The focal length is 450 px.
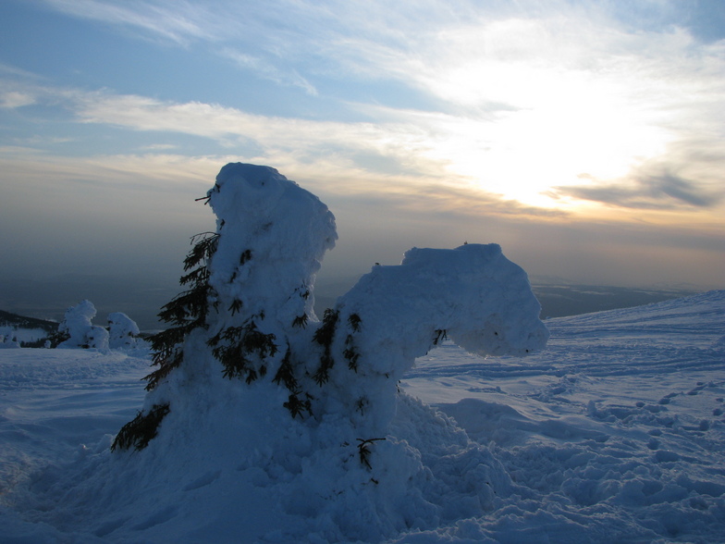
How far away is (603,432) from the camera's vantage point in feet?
28.1

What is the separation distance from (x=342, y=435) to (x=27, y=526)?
3.33 metres

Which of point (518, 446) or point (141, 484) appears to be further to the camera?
point (518, 446)

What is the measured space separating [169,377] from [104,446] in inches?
79.8

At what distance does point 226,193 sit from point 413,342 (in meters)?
3.45

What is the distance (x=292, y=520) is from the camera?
191 inches

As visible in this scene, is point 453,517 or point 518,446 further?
point 518,446

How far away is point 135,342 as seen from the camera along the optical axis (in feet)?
99.8

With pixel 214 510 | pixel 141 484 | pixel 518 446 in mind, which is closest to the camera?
pixel 214 510

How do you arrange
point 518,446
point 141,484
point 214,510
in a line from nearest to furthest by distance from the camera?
point 214,510
point 141,484
point 518,446

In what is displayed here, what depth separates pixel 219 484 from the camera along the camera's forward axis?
17.2 ft

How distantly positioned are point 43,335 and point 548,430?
58.3 m

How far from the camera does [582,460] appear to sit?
23.1 feet

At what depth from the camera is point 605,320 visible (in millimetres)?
26781

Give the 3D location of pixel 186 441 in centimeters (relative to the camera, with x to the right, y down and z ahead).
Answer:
(-236, 227, 604)

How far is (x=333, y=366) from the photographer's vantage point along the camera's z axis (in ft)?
21.5

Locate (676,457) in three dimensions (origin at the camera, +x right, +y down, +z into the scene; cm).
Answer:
(514, 304, 739)

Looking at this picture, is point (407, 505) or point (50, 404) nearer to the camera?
point (407, 505)

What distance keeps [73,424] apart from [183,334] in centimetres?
399

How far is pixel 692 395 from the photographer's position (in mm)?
11531

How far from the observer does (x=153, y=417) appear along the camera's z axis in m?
6.69

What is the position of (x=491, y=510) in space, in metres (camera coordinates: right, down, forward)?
(1.62, 3.00, 5.68)

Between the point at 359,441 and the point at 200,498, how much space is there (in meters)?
1.98
